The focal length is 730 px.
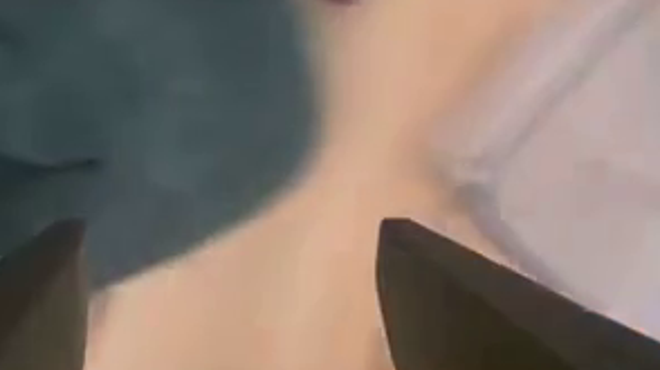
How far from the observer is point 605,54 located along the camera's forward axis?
36.9 cm

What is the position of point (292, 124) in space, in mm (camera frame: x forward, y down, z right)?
(324, -27, -17)

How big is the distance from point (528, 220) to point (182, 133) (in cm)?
17.6

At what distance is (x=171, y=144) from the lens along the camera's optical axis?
0.978 feet

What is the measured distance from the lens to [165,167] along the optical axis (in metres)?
0.30

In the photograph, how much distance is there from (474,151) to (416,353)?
0.28 m

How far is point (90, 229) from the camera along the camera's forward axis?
306 millimetres

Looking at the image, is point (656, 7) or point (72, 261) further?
point (656, 7)

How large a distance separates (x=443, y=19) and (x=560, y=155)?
0.283ft

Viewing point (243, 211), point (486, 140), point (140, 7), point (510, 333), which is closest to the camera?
point (510, 333)

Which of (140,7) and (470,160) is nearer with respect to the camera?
(140,7)

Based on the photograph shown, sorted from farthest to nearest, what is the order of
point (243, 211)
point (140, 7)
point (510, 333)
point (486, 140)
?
point (486, 140), point (243, 211), point (140, 7), point (510, 333)

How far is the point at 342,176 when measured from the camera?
35.5cm

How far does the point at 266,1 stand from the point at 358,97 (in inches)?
2.68

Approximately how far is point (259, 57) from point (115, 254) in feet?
0.36

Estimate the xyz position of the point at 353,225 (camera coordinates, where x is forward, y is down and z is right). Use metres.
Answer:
(0.361, 0.019, 0.010)

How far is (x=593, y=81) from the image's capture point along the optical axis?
37.0 centimetres

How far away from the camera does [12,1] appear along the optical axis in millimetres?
282

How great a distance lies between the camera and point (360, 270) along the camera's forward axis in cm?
36.6

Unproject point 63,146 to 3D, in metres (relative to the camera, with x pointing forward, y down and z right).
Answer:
(0.294, -0.015, -0.112)

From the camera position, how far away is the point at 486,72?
359 millimetres

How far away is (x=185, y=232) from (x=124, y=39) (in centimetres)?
8.9

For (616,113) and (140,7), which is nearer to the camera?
(140,7)
